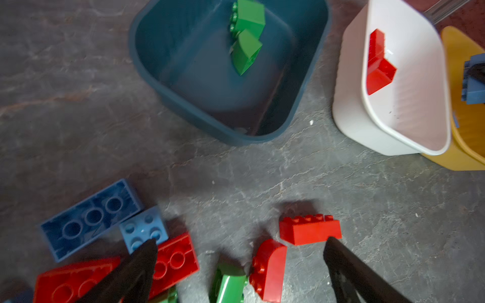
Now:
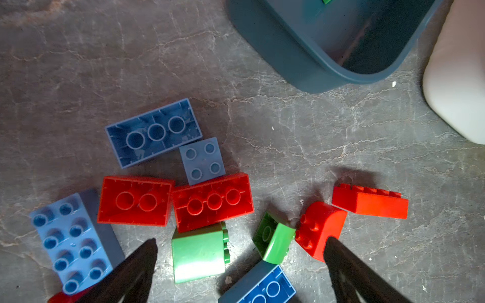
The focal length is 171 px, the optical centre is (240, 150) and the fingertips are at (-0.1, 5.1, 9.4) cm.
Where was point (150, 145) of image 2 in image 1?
[88, 230]
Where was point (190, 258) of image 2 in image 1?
out of view
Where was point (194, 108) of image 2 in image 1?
[133, 183]
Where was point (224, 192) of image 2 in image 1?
[168, 258]
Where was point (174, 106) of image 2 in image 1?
[110, 188]
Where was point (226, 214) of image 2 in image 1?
[172, 279]
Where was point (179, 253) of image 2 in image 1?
out of view
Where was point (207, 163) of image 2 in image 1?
[147, 233]
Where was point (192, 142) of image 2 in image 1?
[130, 217]
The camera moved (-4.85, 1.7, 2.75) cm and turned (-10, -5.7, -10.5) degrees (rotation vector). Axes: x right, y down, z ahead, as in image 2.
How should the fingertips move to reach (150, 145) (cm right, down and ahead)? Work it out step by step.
Match in image 1: (88, 230)
Lens distortion: small
With the camera's turn undone = (88, 230) rotated by (10, 5.7, 10.5) degrees = (114, 168)
Shift in x = 114 - 150 = -36 px
Pixels from centre = 114 - 240 = -126 px
Depth = (focal length * move right - pixels from centre * move ahead) / shift = (171 * (-4.85) - (-126) * 2.75) / (-36) = (-829.35 - (-346.5)) / (-36) = -482.85 / (-36) = 13.4 cm
Right of the camera = (x - centre x) * depth / focal length = (150 - 240) * 13.4 / 171 = -7.1 cm
Down from the camera = (y - centre y) * depth / focal length = (145 - 150) * 13.4 / 171 = -0.4 cm
Offset = (right, down, depth) - fingertips = (-7.1, -0.4, 13.4) - (-0.1, 5.1, 9.4) = (-7.0, -5.5, 4.0) cm
Between the fingers? no
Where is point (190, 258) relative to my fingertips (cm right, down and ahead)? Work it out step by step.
Match in image 1: out of view, so can't triangulate
Depth by eye ≈ 12.8 cm
Right of the camera ≈ -3.7 cm
Down from the camera ≈ 7.6 cm
Offset = (right, down, depth) - fingertips = (-3.7, 7.6, 12.8) - (-0.1, 5.1, 9.4) = (-3.6, 2.5, 3.4) cm
Between the fingers? no
